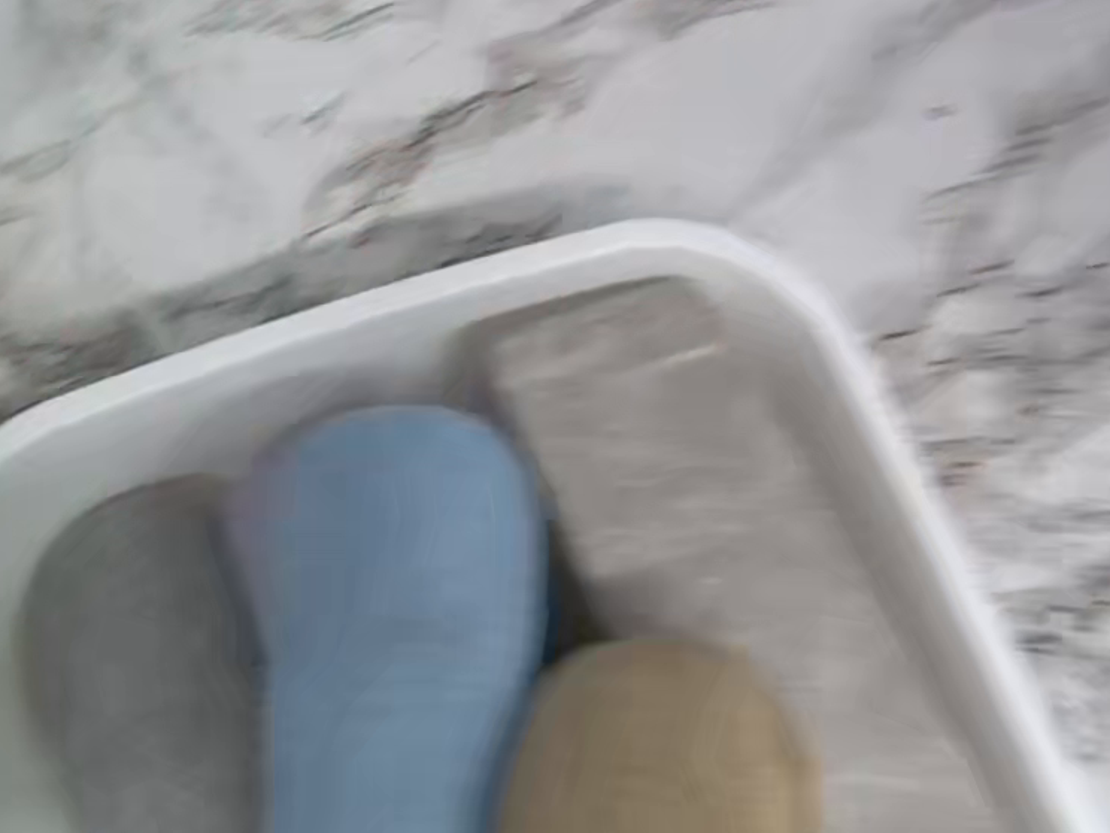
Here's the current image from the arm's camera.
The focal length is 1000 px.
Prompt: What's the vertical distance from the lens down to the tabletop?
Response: 30.1 cm

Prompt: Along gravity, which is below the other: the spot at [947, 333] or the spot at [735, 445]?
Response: the spot at [947, 333]

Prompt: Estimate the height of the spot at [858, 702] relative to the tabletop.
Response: 7.0 cm

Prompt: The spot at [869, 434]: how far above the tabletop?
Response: 7.2 cm

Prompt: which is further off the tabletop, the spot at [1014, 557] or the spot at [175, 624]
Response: the spot at [175, 624]

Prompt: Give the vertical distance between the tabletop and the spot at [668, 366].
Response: 6.8 cm

